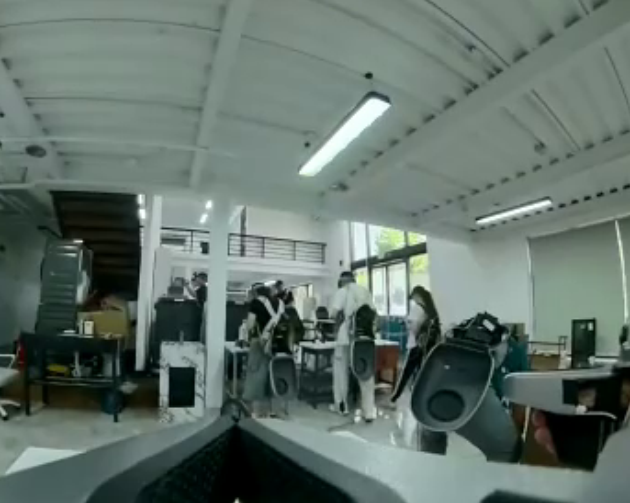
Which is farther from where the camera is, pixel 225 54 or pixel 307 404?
pixel 307 404

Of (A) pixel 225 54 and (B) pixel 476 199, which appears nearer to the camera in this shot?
(A) pixel 225 54

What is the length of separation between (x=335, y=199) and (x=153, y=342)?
3287 millimetres

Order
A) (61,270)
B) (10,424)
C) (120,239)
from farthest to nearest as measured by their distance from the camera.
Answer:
1. (120,239)
2. (61,270)
3. (10,424)

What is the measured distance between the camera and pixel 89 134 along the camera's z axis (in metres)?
2.101

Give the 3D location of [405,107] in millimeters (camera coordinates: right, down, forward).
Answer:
(811, -1243, 2362)

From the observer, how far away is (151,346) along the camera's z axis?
9.635 ft

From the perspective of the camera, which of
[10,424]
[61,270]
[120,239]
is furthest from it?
[120,239]

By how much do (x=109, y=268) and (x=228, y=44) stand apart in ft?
12.238

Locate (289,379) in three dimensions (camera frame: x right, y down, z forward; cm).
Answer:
(-22.0, 128.4, 261.6)

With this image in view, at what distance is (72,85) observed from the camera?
4.924ft

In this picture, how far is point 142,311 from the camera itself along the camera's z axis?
9.553ft

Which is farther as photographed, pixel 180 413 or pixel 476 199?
pixel 476 199

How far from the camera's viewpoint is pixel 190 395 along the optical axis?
2.354 meters

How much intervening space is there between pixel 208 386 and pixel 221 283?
1.271 meters

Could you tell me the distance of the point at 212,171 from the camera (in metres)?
3.248

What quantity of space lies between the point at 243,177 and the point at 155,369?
2.735 metres

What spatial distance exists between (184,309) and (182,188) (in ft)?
5.030

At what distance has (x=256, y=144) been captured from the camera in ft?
9.197

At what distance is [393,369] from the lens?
12.952 feet

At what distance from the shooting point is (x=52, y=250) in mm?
2418

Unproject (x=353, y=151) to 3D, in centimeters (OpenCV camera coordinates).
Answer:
(43.9, -108.7, 306.0)

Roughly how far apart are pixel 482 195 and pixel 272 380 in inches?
154.36
